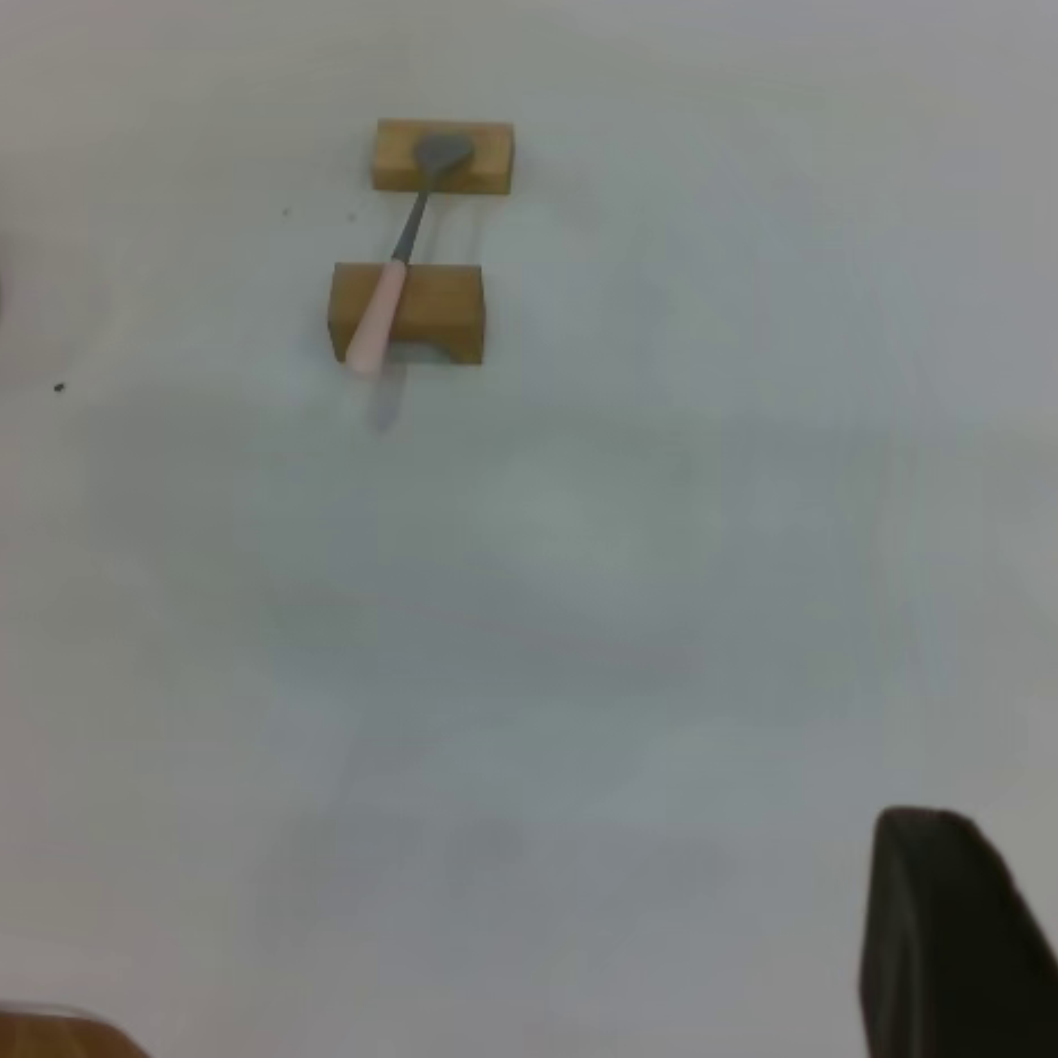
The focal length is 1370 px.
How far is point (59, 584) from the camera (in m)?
0.527
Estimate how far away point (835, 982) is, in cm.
45.7
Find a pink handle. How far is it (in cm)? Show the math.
Position in the image: (369, 344)
Opposite edges: (360, 374), (392, 261)
Apparent span = √((392 − 360)² + (374 − 261)²) = 117 px
Physical span ≈ 4.9 cm
Depth = focal length × physical span / apparent span = 1370 × 4.9 / 117 = 57.4 cm
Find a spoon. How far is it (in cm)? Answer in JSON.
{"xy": [439, 154], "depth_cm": 61.5}
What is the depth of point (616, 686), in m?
0.507
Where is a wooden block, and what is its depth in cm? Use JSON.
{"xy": [484, 175], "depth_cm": 61.2}
